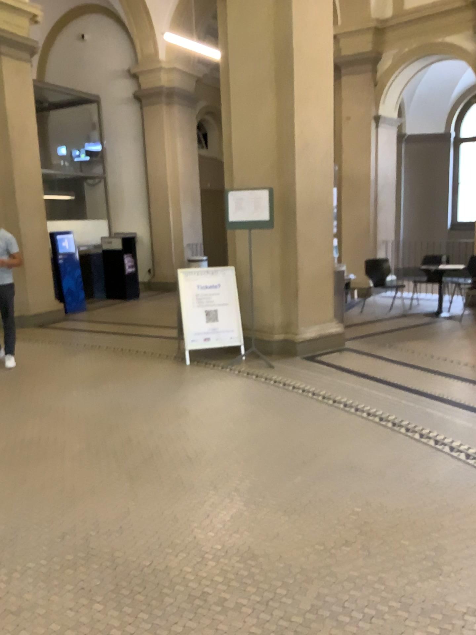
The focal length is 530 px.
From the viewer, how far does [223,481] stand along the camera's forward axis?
312 cm

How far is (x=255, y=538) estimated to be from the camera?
100 inches

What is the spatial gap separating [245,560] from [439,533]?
939mm

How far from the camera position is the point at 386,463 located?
10.7ft

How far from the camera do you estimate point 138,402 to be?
453 centimetres

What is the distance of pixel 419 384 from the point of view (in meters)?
4.70

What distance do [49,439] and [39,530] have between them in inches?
47.5

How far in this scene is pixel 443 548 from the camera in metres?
2.43

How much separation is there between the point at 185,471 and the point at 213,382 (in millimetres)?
1751

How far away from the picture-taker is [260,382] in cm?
493

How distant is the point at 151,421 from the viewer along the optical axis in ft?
13.4

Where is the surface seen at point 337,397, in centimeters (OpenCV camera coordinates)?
(83, 68, 447)

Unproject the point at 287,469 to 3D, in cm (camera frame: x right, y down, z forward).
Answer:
(30, 93, 324)

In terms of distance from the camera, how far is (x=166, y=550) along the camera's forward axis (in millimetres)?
2479

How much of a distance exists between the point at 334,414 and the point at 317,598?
6.71 ft

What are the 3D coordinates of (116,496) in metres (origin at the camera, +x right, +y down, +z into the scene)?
(-0.69, 1.01, 2.99)

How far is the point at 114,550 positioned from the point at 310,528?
3.09ft
